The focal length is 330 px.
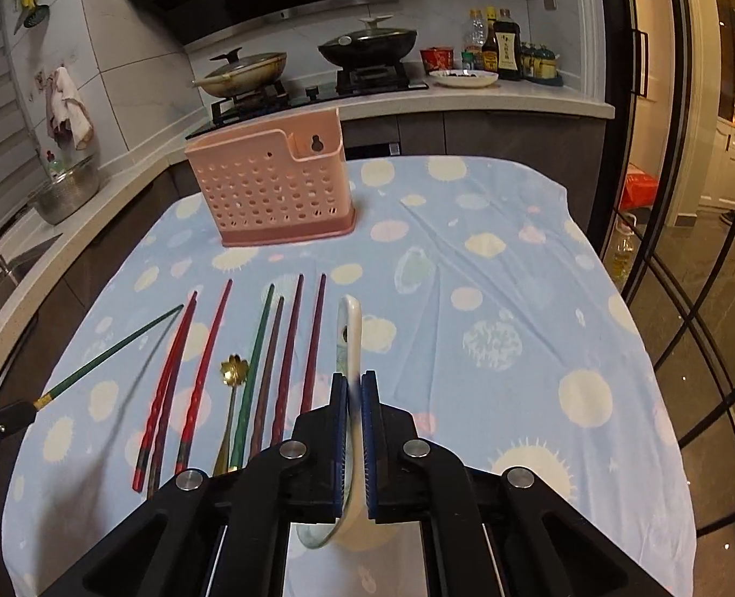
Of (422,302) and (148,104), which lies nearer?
(422,302)

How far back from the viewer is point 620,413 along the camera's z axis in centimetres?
19.3

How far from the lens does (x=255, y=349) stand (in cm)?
28.6

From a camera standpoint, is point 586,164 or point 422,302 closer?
point 422,302

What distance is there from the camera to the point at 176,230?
500 mm

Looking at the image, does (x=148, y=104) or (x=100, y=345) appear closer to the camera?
(x=100, y=345)

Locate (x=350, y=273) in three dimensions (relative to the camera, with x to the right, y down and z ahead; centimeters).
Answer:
(-1.8, -2.7, 35.0)

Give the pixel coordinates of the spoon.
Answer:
(351, 338)

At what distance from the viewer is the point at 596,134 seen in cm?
72.4

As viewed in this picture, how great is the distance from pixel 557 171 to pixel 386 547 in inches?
39.92

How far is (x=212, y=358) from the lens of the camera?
0.289 m

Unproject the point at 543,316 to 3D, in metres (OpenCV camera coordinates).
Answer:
(0.159, 0.016, 0.273)

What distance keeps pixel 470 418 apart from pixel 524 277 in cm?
16.3

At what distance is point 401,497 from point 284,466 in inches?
1.04

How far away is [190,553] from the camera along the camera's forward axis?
41 mm

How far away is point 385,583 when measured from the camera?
5.70 inches

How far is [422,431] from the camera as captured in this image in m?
0.218

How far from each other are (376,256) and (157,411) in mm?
274
